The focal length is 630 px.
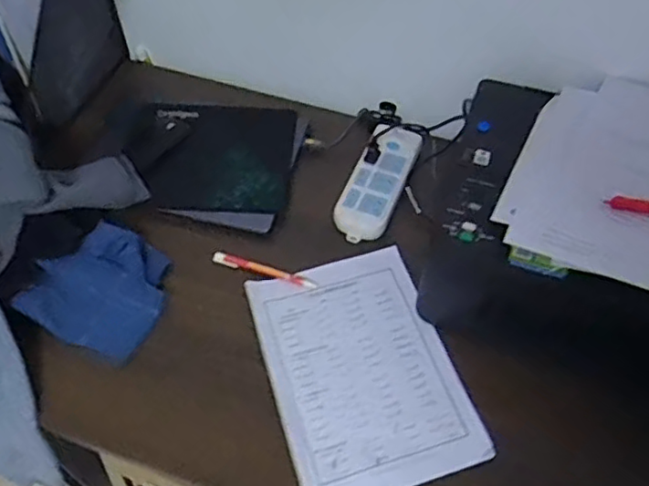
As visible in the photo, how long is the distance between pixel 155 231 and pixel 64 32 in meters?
0.327

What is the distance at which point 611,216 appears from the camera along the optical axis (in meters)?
0.677

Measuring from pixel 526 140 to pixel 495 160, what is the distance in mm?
43

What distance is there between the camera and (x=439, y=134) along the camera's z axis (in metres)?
0.971

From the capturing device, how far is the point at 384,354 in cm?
75.9

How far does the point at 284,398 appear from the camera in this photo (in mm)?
729

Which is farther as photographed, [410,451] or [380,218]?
[380,218]

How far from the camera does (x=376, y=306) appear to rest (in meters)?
0.788

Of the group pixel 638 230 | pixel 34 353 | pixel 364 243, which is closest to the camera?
pixel 638 230

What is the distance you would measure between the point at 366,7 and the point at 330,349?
490mm

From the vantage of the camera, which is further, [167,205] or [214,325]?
[167,205]

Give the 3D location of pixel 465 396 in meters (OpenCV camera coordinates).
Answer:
(0.162, 0.176, 0.730)

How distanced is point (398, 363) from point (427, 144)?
362 millimetres

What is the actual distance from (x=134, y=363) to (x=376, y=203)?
0.369 m

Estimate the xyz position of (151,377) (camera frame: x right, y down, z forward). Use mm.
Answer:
(-202, 157, 747)

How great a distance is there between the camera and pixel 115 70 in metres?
1.063

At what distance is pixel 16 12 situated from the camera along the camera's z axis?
794mm

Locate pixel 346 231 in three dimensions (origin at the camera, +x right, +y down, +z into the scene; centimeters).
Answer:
(3.0, -1.6, 85.8)

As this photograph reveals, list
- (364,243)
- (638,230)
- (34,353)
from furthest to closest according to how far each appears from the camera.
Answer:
1. (364,243)
2. (34,353)
3. (638,230)

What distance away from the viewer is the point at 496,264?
0.660 meters

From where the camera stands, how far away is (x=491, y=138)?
2.436 ft

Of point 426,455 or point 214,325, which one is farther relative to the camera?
point 214,325

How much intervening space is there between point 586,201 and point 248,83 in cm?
63.1
